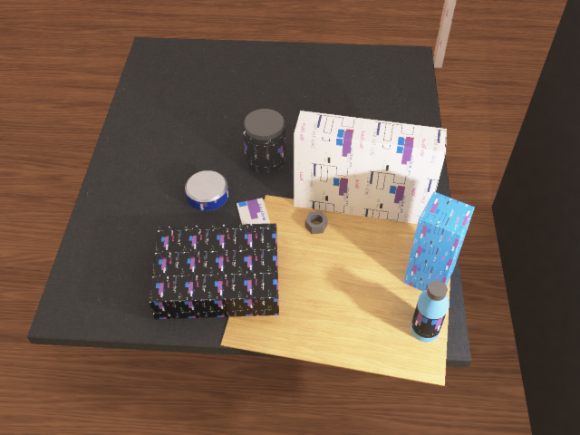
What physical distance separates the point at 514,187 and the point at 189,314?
1142mm

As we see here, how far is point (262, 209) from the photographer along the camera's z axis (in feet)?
4.21

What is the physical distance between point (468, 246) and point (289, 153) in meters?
0.86

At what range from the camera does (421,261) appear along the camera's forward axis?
1.10m

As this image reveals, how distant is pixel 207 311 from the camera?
3.646 ft

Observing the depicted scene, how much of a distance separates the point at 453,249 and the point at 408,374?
21.9 cm

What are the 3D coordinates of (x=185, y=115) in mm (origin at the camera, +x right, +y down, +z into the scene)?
(-238, -232, 1465)

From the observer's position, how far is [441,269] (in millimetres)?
1089

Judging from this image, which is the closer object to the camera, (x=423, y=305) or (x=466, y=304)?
(x=423, y=305)

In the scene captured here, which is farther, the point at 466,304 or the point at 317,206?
the point at 466,304

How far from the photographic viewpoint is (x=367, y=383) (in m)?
1.71

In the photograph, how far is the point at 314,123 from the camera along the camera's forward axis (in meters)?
1.15

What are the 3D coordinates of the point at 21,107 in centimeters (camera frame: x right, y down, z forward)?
(-101.1, -41.4, 242.2)

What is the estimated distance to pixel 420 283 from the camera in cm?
114.7

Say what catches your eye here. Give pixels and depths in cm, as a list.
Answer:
- card [253, 212]: 127.8 cm
- bottle [430, 312]: 102.5 cm

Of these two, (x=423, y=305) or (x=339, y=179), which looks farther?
(x=339, y=179)

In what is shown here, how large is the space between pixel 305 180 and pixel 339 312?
259 millimetres

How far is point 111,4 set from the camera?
112.41 inches
